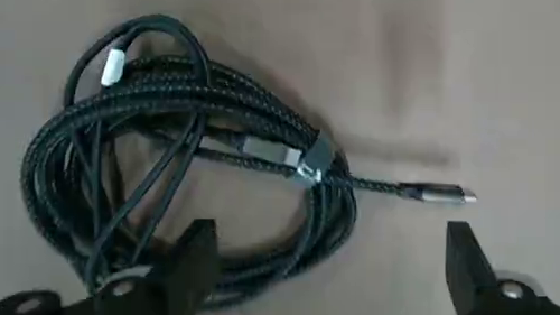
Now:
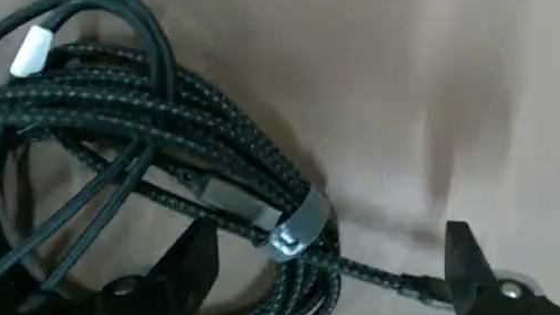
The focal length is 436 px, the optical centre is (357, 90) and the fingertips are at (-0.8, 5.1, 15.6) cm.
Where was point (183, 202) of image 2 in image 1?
[230, 157]
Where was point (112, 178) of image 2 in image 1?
[177, 151]
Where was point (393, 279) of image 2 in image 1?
[392, 186]
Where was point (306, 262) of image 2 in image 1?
[326, 184]
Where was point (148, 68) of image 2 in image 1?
[191, 66]
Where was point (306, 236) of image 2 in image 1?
[322, 165]
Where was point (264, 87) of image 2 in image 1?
[272, 64]
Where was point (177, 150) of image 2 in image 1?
[220, 122]
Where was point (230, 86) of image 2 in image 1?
[248, 68]
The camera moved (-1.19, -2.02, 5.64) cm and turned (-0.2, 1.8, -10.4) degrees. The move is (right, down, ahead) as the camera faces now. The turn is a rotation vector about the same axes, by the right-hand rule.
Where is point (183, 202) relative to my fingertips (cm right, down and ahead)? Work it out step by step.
Same point in image 1: (230, 157)
Lens distortion: small
Corrected for the turn = (230, 157) rotated by (0.2, -1.8, 10.4) degrees = (205, 131)
Shift in y = 131 - 202 = -71 px
Pixels from centre = 131 - 90 = 41 px
Depth = (focal length * move down - pixels from centre * move ahead) / shift = (436 * (-2.02) - 41 * 5.64) / (-71) = (-880.72 - 231.24) / (-71) = -1111.96 / (-71) = 15.7 cm
Right of the camera = (x - centre x) * depth / focal length = (183 - 357) * 15.7 / 436 = -6.3 cm
Down from the camera = (y - centre y) * depth / focal length = (202 - 90) * 15.7 / 436 = 4.0 cm
Offset = (right, down, depth) - fingertips = (-6.3, 4.0, 15.7) - (-0.8, 5.1, 15.6) = (-5.5, -1.1, 0.1) cm
Would closing now pinch that exact spot? no
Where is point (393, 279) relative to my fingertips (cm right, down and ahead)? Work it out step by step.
Same point in image 1: (392, 186)
Lens distortion: small
Corrected for the turn = (392, 186) rotated by (0.2, -1.8, 10.4) degrees = (361, 188)
Shift in y = 188 - 279 = -91 px
Pixels from centre = 188 - 90 = 98 px
Depth = (focal length * move down - pixels from centre * move ahead) / shift = (436 * (-2.02) - 98 * 5.64) / (-91) = (-880.72 - 552.72) / (-91) = -1433.44 / (-91) = 15.8 cm
Right of the camera = (x - centre x) * depth / focal length = (393 - 357) * 15.8 / 436 = 1.3 cm
Down from the camera = (y - centre y) * depth / focal length = (279 - 90) * 15.8 / 436 = 6.8 cm
Offset = (right, down, depth) - fingertips = (1.3, 6.8, 15.8) - (-0.8, 5.1, 15.6) = (2.1, 1.7, 0.2) cm
Would closing now pinch that exact spot? no
